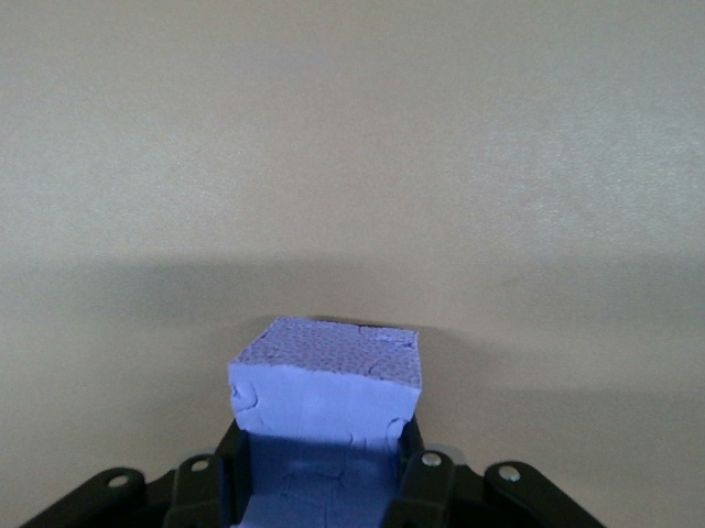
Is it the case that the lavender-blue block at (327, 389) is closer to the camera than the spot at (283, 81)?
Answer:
Yes
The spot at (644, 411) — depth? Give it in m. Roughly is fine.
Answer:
Close to 0.19 meters.
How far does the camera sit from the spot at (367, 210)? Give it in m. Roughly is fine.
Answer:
Close to 0.20 meters.
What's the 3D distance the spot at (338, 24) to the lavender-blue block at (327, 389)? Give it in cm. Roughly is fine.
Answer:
Around 16 centimeters.
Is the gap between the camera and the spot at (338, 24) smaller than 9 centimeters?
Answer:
No
